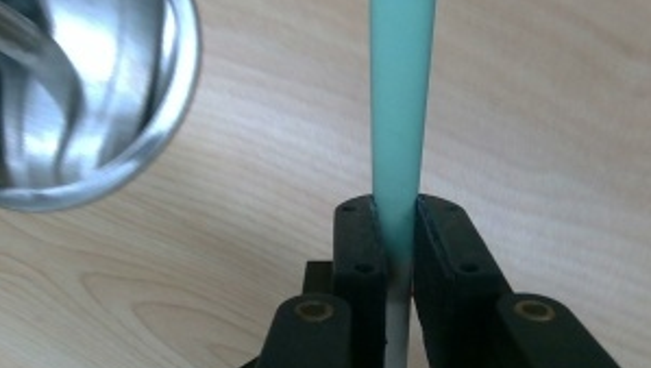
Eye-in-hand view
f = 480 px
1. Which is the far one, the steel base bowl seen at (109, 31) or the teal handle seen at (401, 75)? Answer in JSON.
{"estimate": "steel base bowl"}
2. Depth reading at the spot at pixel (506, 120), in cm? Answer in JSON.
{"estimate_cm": 20.2}
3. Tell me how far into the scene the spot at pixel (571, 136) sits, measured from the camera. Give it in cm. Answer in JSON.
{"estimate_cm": 19.7}
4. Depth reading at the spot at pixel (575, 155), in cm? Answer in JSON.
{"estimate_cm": 19.5}
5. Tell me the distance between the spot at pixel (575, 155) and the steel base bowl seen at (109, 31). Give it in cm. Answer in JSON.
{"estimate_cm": 21.8}
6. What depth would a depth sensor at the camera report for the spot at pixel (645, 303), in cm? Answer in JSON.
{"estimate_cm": 18.3}
